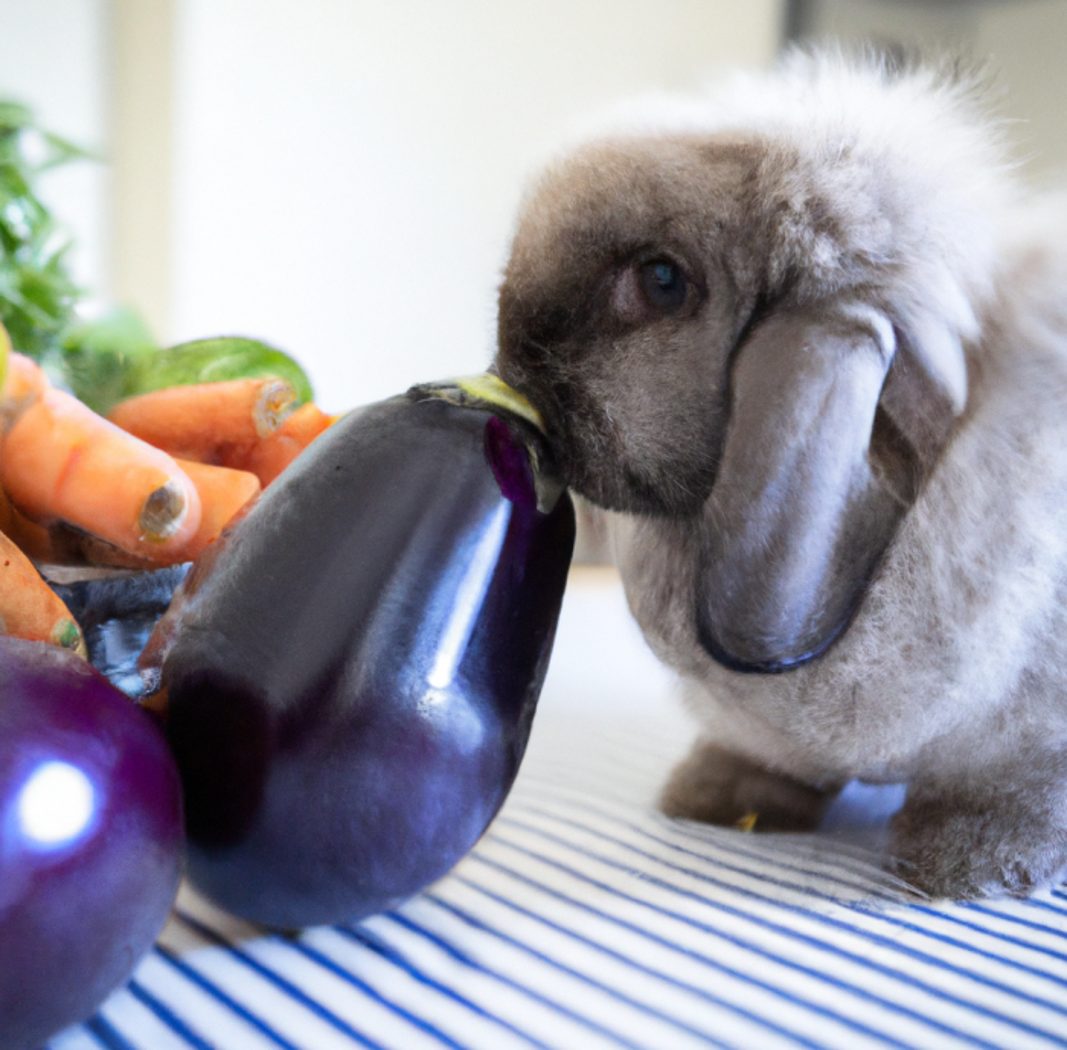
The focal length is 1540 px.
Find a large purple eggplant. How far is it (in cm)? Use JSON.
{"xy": [366, 660], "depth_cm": 39.7}
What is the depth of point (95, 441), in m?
0.461
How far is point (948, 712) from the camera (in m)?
0.456
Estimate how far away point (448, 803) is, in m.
0.407
